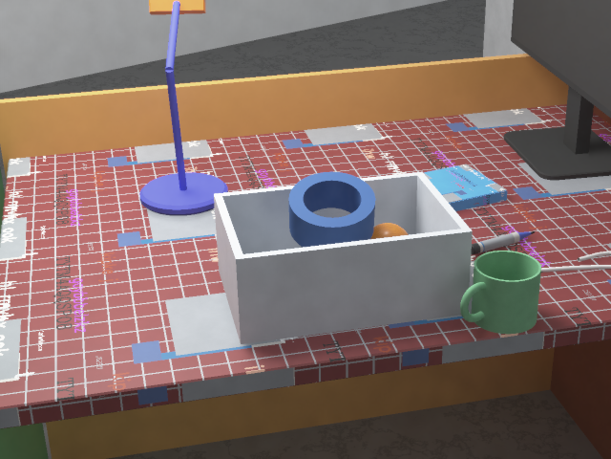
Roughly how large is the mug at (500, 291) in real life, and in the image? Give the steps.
Actual size ≈ 9.3 cm
Edge pixels: (468, 288), (539, 295)
Size in the image = √((539 - 468)² + (295 - 288)²) = 71 px
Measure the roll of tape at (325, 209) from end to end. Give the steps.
Actual size ≈ 10.9 cm
Edge pixels: (289, 209), (374, 209)
Size in the image = 374 - 289 = 85 px
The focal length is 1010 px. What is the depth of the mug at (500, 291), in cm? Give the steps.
Depth = focal length × actual size / size in the image = 1010 × 9.3 / 71 = 132.3 cm
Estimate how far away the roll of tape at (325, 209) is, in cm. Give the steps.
Depth = focal length × actual size / size in the image = 1010 × 10.9 / 85 = 129.5 cm
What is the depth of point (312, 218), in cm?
128.7
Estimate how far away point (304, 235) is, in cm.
130.2
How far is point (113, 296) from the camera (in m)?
1.380
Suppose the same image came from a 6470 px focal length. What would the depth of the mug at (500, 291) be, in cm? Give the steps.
Depth = focal length × actual size / size in the image = 6470 × 9.3 / 71 = 847.5 cm
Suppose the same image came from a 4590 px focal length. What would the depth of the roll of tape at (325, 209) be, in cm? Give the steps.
Depth = focal length × actual size / size in the image = 4590 × 10.9 / 85 = 588.6 cm
